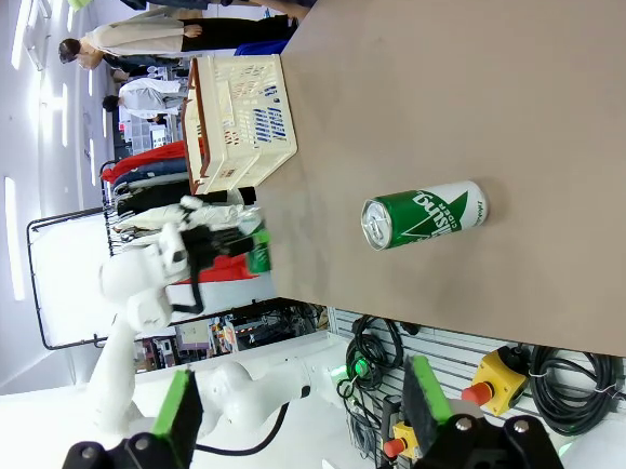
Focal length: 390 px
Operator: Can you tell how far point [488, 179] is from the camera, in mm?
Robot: 392 millimetres
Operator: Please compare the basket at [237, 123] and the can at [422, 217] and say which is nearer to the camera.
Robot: The can
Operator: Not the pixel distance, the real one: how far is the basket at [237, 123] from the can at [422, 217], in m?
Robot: 0.570 metres
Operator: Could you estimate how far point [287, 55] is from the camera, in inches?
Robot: 32.5 inches
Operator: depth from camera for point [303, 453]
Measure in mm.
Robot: 1905 millimetres
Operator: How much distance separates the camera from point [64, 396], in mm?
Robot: 1734 millimetres
